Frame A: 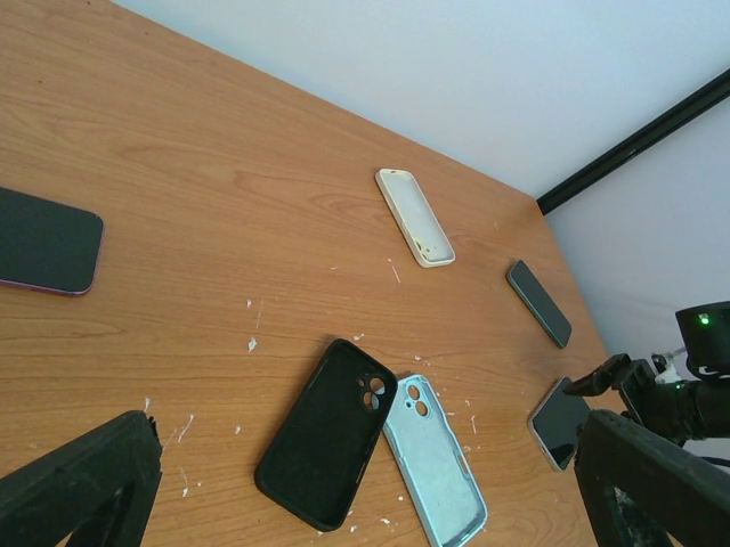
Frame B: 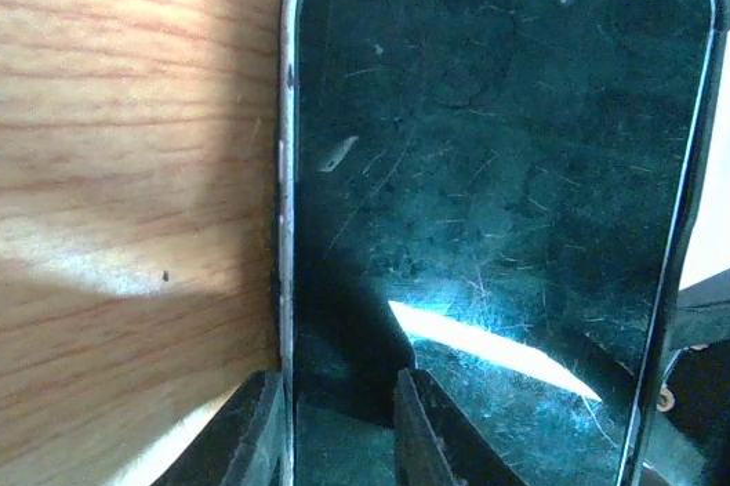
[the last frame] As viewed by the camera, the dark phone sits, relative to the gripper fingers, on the right.
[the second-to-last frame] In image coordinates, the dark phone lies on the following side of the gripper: left.
